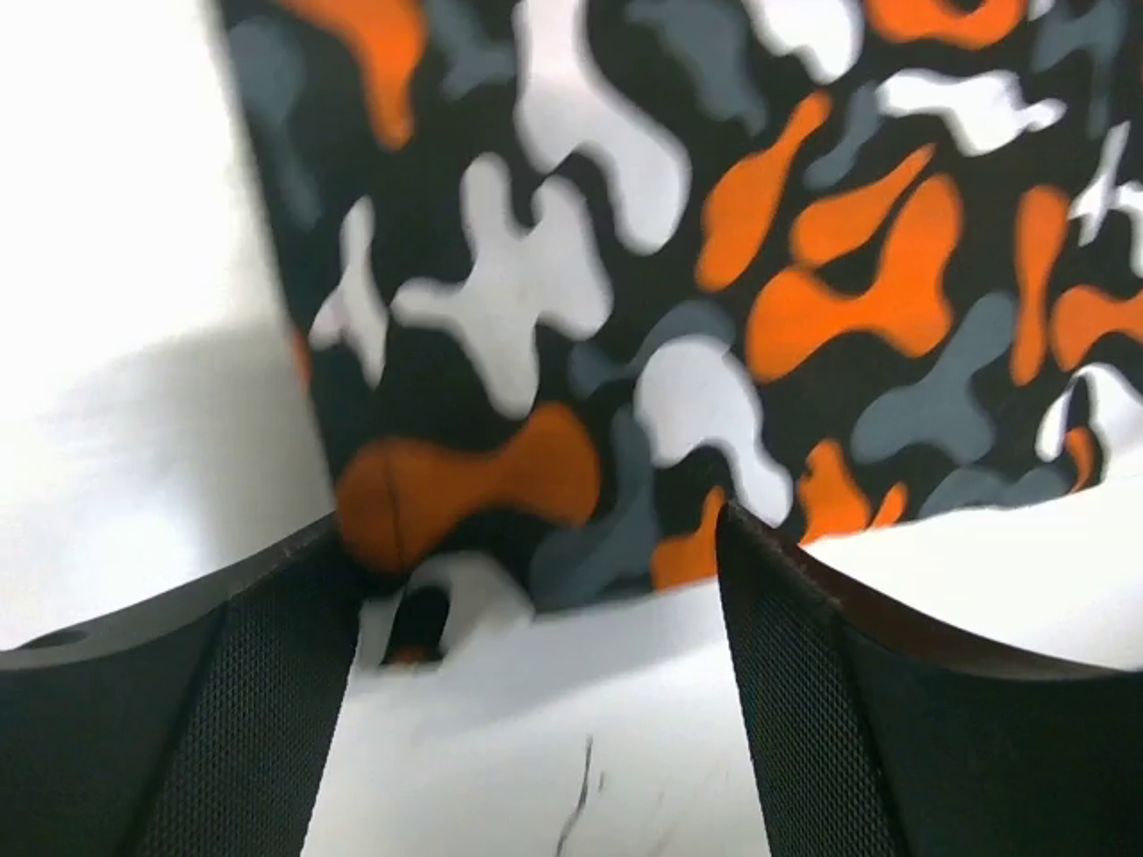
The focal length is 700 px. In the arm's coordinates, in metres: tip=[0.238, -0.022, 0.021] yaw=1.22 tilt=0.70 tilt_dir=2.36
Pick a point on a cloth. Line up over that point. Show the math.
Cloth: at (633, 263)
Going straight down, the gripper lands at: (527, 495)
Gap right in the picture ≈ 0.023 m
Gap up in the picture ≈ 0.052 m
Picture right, in the arm's axes = (cos(yaw), sin(yaw)) = (cos(1.22), sin(1.22)) = (0.344, 0.939)
Picture up, in the arm's axes = (-sin(yaw), cos(yaw)) = (-0.939, 0.344)
Move = gap right * picture right + gap up * picture up = 0.023 * (0.344, 0.939) + 0.052 * (-0.939, 0.344) = (-0.041, 0.039) m
New position = tip + move = (0.238, -0.022) + (-0.041, 0.039) = (0.197, 0.017) m
Distance to move = sqrt((-0.041)^2 + 0.039^2) = 0.057 m
Lined up to begin with (within 0.02 m)? 0.057 >= 0.02, so no
